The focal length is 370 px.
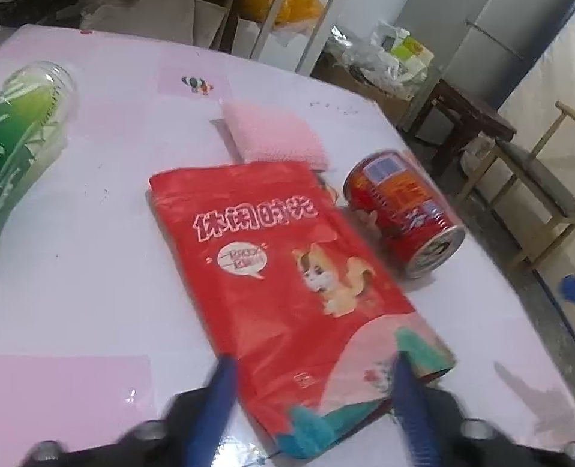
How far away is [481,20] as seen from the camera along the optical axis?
4.658 feet

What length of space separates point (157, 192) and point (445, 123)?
1.88 meters

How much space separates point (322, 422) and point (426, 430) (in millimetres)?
99

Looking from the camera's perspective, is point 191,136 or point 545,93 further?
point 545,93

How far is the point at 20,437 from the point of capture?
0.11 meters

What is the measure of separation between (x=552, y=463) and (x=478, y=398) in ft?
0.64

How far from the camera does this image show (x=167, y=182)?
9.89 inches

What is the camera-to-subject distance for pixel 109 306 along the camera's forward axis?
18.2 centimetres

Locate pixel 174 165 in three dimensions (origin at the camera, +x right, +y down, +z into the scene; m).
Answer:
(-0.092, -0.056, 0.289)

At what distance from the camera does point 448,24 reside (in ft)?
5.18

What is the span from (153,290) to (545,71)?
2.07 meters

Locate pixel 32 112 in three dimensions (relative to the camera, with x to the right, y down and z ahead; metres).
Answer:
(-0.167, -0.083, 0.190)

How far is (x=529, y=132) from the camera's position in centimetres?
153.4

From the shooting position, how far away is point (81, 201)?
0.23 metres

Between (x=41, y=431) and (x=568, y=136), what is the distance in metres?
1.94

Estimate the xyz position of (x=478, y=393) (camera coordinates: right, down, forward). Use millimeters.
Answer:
(137, 114, 223)

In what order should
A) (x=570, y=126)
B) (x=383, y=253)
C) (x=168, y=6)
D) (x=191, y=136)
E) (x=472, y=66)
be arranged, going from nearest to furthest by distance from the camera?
(x=383, y=253), (x=191, y=136), (x=168, y=6), (x=570, y=126), (x=472, y=66)

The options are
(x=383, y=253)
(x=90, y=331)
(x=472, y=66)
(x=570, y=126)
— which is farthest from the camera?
(x=472, y=66)

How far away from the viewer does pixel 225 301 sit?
19.9 centimetres

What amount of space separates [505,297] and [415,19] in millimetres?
2046

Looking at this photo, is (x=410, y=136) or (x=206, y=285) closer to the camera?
(x=206, y=285)

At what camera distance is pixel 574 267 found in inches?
49.44

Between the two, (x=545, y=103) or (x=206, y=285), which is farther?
(x=545, y=103)
